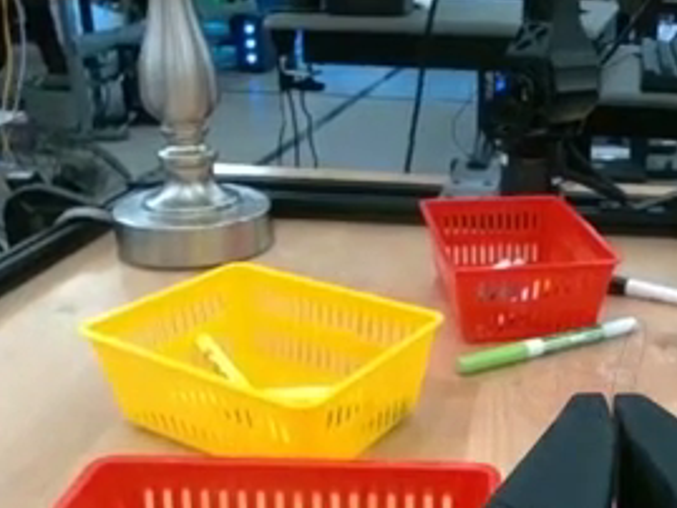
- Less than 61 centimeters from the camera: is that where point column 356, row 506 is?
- Yep.
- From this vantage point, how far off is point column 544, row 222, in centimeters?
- Depth: 62.2 centimeters.
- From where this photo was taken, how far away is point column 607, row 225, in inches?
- Depth: 28.5 inches.
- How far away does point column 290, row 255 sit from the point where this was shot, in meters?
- Its depth is about 0.697 meters.
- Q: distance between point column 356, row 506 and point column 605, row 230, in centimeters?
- Close to 48.8 centimeters.
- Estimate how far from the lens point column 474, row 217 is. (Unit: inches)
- That's 24.7 inches.
